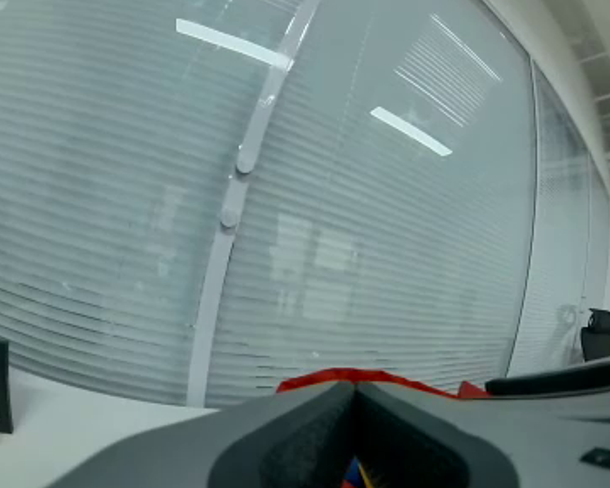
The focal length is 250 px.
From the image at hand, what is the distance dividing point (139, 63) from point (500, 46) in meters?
1.307

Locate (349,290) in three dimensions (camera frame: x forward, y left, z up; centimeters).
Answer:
(50.4, -8.9, -9.5)

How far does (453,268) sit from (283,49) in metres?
0.659

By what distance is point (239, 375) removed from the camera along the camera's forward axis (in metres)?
0.431

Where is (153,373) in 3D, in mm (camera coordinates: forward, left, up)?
(389, 267, -217)

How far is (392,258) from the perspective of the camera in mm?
538

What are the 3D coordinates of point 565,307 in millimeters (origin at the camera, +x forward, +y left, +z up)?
(941, -1410, -349)

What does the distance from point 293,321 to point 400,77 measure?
24.81 inches

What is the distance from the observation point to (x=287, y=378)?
460 millimetres

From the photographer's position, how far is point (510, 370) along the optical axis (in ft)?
2.389

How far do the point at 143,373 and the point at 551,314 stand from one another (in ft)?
5.090

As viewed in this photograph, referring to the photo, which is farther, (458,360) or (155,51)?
(458,360)

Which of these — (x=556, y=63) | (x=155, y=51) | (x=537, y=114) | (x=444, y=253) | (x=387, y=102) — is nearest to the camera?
(x=155, y=51)

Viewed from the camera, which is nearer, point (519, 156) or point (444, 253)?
point (444, 253)

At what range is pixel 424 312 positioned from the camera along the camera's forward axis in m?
0.573

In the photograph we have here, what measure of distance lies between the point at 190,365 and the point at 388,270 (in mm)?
428

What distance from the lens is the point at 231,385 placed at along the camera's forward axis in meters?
0.425

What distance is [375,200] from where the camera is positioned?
1.720 ft

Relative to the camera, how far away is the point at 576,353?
1.084 m

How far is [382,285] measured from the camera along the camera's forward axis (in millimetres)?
530

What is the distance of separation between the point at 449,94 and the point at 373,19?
0.994ft

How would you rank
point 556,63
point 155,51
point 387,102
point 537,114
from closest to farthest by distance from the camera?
point 155,51, point 387,102, point 537,114, point 556,63

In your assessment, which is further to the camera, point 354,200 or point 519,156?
point 519,156
